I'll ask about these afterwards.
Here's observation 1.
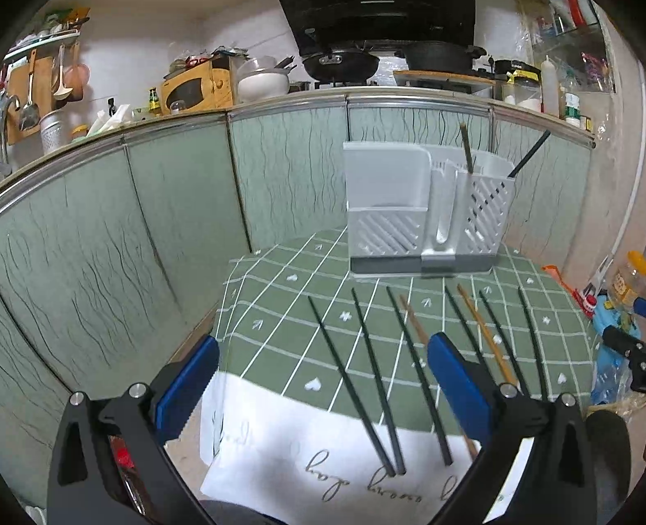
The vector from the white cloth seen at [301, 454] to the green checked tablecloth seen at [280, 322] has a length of 165 mm.
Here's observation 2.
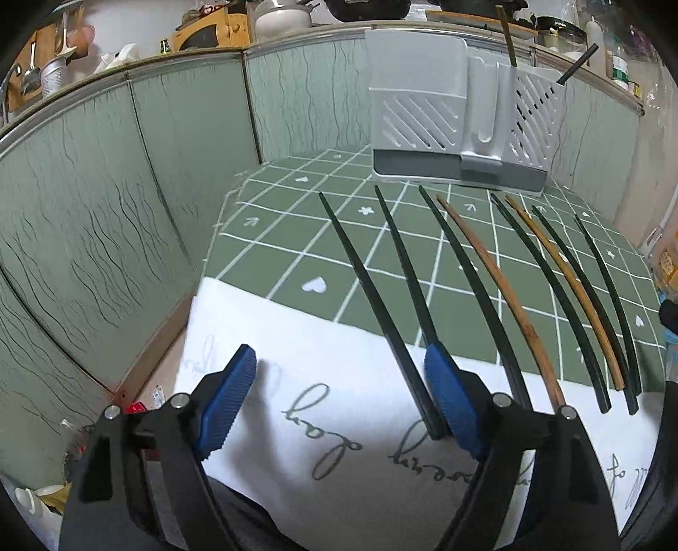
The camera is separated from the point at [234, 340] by 144 mm.
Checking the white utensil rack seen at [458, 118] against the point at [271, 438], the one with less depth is the point at [271, 438].
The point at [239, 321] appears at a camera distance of 154 mm.
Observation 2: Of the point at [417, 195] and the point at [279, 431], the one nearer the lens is the point at [279, 431].
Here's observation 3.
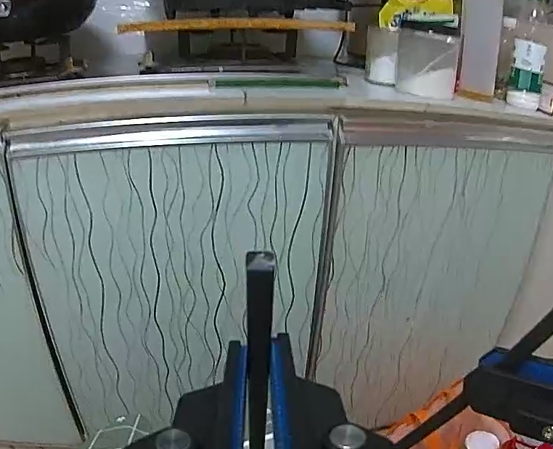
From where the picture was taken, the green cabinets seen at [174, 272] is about 645 mm away.
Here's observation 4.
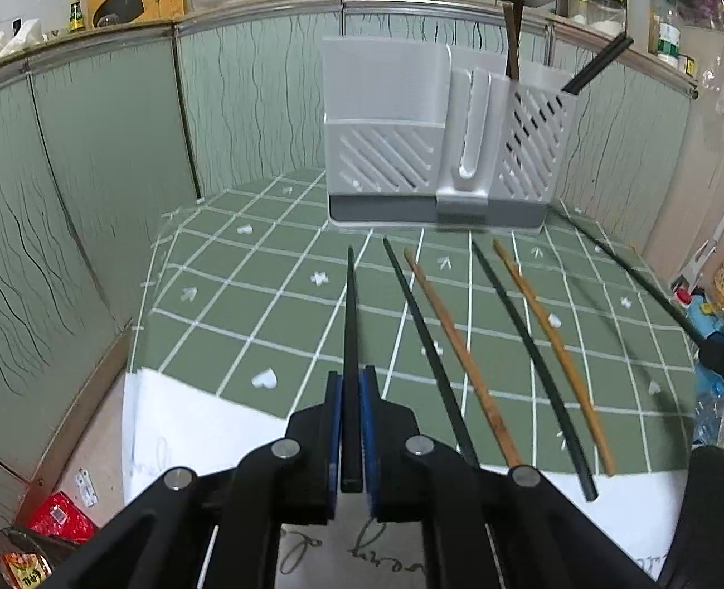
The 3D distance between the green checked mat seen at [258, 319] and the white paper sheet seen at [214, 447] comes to 102 mm.
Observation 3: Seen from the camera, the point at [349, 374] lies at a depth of 796 mm.
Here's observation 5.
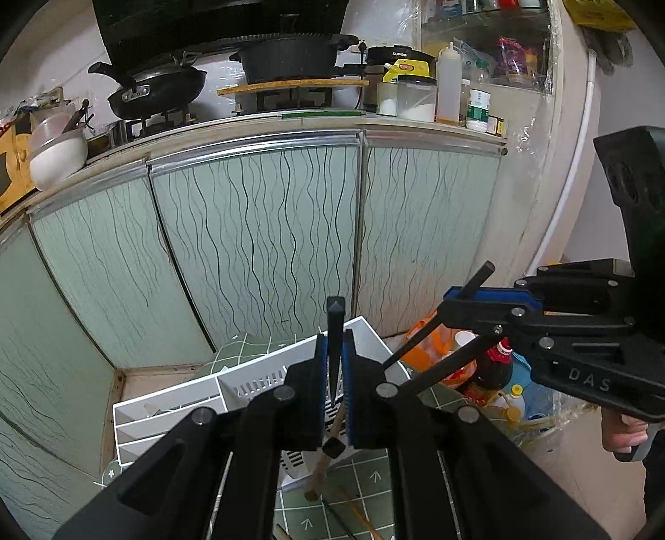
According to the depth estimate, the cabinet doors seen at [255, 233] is 568 mm from the camera.
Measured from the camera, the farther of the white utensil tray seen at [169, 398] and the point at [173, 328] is the point at [173, 328].
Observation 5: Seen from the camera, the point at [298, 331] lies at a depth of 788 mm.
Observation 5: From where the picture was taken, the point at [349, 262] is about 676 mm away.
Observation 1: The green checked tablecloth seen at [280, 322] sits 302 mm from the camera.
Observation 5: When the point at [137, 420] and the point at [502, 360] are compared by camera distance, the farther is the point at [502, 360].
